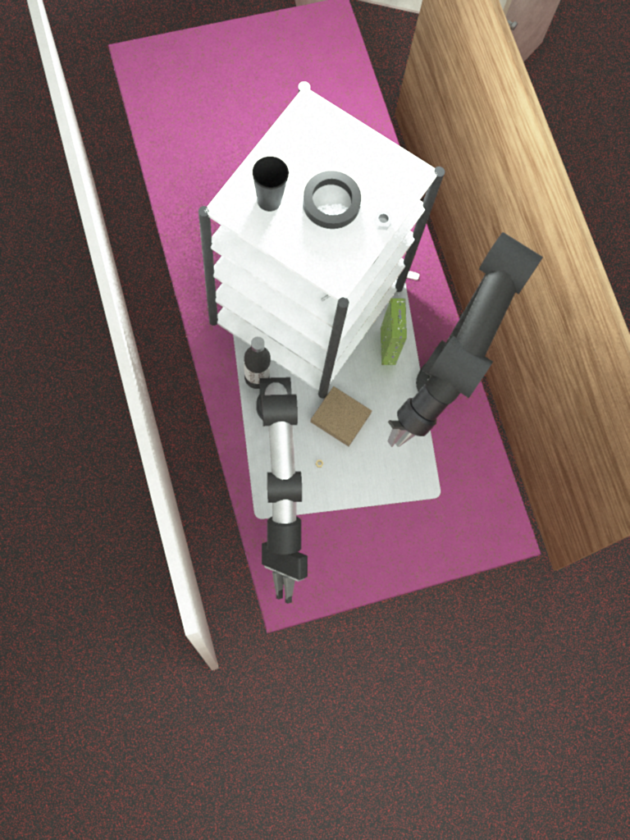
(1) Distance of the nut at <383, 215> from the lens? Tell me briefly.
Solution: Looks like 1.95 meters.
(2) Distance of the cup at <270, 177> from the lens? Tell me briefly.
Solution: Looks like 1.92 meters.
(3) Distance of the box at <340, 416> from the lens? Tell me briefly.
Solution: Looks like 2.40 meters.
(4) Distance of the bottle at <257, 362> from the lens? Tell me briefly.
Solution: Looks like 2.29 meters.
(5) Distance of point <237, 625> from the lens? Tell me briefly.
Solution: Looks like 2.94 meters.
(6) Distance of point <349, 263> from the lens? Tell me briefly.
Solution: Looks like 1.93 meters.
